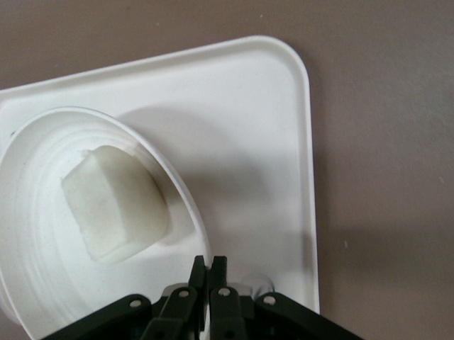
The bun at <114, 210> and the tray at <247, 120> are 104 millimetres apart.
